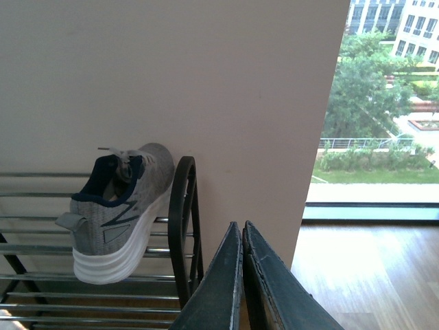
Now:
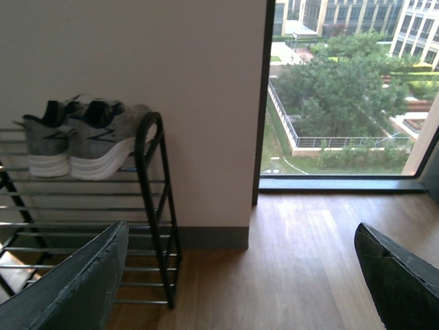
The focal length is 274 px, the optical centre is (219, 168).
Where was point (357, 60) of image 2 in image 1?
[360, 60]
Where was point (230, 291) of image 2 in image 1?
hidden
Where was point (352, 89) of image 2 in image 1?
[356, 90]
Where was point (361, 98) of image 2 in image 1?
[364, 99]
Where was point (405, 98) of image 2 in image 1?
[409, 99]
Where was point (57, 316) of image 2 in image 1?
on the gripper
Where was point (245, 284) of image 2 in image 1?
hidden
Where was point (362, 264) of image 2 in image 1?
on the gripper
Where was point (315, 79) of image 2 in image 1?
hidden
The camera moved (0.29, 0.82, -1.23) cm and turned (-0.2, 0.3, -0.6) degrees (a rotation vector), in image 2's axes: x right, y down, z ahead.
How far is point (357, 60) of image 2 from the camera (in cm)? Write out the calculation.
In image 1: (360, 60)
Lens distortion: small
Corrected for the turn = (360, 60) rotated by (0.2, -0.3, 0.6) degrees = (360, 61)
Disparity in x = 360 - 357 = 3 px, too small to triangulate
Depth by eye ≈ 92.2 cm
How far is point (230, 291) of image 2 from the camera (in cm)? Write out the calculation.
In image 1: hidden, so can't triangulate
Depth by eye ≈ 82.1 cm
